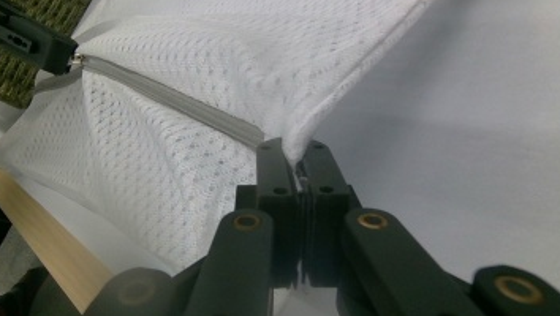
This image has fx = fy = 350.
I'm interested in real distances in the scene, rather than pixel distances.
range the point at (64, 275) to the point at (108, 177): 9.7 centimetres
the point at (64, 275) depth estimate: 24.1 centimetres
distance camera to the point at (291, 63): 16.4 centimetres
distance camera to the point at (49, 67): 21.2 centimetres
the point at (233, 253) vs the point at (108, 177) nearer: the point at (233, 253)
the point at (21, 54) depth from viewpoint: 20.4 centimetres
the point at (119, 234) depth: 22.4 centimetres
